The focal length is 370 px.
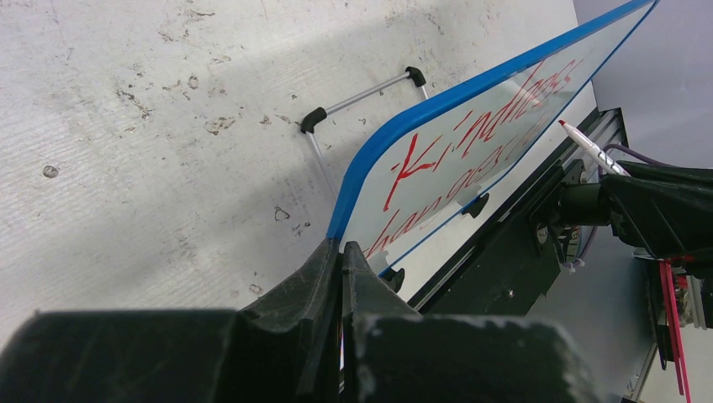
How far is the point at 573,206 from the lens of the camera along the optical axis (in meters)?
0.513

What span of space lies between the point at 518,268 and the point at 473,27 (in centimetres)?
31.4

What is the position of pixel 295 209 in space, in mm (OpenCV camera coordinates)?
(-47, 3, 291)

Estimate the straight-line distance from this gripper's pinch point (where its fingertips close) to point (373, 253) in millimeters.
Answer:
72

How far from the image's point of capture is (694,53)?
58.4 centimetres

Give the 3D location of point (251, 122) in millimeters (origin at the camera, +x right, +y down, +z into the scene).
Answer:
(-76, -62, 270)

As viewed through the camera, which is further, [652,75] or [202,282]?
[652,75]

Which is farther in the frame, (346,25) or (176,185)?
(346,25)

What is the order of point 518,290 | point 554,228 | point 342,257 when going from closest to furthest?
point 342,257 < point 518,290 < point 554,228

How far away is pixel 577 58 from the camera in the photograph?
0.211 metres

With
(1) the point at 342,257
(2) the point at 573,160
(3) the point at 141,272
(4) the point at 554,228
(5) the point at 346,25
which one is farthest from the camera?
(2) the point at 573,160

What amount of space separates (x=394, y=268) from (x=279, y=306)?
0.280 m

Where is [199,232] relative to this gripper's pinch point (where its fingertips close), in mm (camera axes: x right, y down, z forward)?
(-100, 1, 98)

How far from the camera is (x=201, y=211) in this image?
0.814 ft

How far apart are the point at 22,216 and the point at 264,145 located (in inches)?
5.79

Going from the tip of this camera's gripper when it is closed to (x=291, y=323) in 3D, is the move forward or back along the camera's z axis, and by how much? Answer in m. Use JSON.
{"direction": "back", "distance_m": 0.084}

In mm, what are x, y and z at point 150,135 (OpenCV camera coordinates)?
(-129, -45, 229)

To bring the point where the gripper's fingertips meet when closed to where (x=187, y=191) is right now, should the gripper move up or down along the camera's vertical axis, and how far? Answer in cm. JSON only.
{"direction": "up", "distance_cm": 2.7}

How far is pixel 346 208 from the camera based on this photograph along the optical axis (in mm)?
131

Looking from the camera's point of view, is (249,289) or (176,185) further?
(249,289)

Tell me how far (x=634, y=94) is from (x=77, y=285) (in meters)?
0.859

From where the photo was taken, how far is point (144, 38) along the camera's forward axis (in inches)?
8.95

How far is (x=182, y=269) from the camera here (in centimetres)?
24.0

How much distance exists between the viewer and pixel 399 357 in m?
0.031

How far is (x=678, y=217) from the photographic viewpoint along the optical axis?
0.938 feet

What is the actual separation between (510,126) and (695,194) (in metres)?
0.180

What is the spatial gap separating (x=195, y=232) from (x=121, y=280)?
5.1 centimetres
